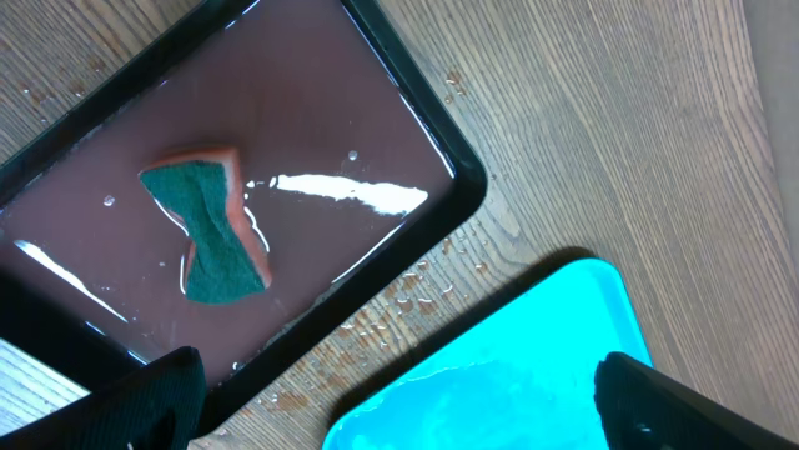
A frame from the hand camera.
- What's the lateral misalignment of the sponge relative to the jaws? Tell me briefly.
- Should be 11.5 cm to the left.
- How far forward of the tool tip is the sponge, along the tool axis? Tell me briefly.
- The sponge: 14.2 cm.
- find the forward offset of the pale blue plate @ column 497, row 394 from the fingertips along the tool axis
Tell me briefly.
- The pale blue plate: 20.0 cm.
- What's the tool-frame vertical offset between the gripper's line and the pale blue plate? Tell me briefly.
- Move 23.5 cm down.
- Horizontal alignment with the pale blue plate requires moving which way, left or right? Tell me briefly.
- From what I can see, right.
